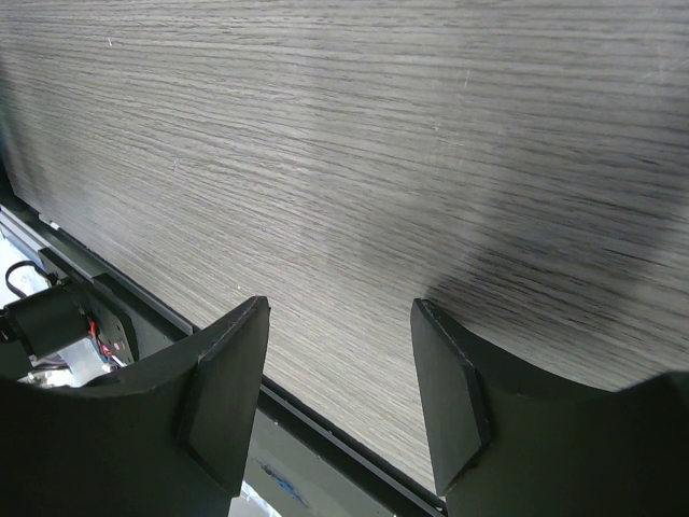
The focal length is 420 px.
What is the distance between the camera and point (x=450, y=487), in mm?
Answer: about 96 mm
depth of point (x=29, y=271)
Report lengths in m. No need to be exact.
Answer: about 0.55 m
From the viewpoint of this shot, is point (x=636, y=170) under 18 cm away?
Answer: yes
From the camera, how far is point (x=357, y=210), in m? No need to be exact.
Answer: about 0.15 m
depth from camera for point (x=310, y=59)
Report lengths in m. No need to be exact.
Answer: about 0.14 m
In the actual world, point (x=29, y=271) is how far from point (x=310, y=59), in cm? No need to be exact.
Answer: about 59 cm
